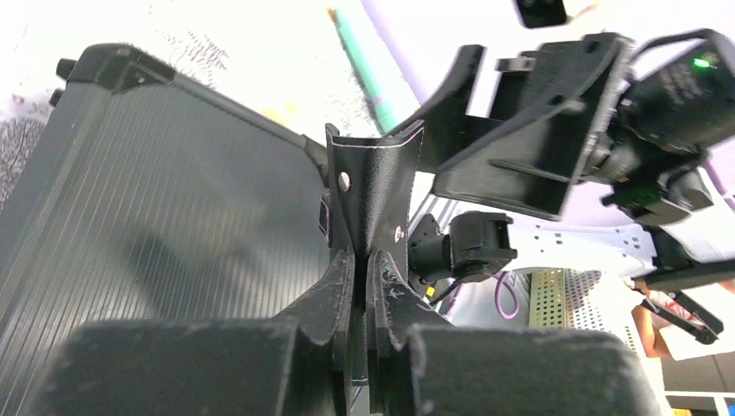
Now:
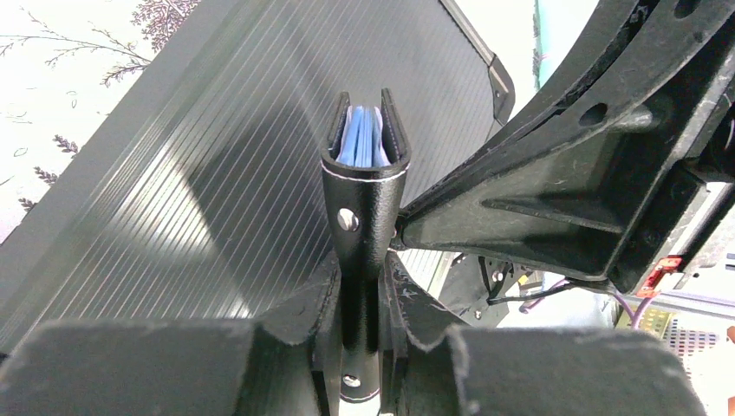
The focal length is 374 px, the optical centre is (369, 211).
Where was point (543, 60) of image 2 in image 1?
[379, 103]
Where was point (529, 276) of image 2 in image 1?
[434, 286]
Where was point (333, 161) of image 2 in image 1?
moved
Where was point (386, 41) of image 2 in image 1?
[199, 169]
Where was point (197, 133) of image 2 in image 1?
[32, 324]
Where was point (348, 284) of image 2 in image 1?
on the gripper
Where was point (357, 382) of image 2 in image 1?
out of view
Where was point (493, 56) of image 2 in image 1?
[306, 139]
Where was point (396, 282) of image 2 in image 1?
on the gripper
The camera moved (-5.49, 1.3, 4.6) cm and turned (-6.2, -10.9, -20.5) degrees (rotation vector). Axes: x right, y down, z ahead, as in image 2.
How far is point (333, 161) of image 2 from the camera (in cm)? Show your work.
Match in image 1: it moved, so can't triangulate
Estimated depth ≈ 9.1 cm
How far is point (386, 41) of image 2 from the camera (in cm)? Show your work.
Match in image 1: (199, 169)
Lens distortion: small
Without the rotation = (199, 169) rotated by (6.2, 10.9, 20.5) degrees = (305, 89)
Shift in x = 305 − 386 = -81 px
Pixels from centre = 305 − 369 = -64 px
Depth = (focal length × move right − pixels from centre × move ahead) ÷ shift = (374 × (-5.49) − (-64) × 4.6) ÷ (-81) = (-2053.26 − (-294.4)) ÷ (-81) = -1758.86 ÷ (-81) = 21.7 cm
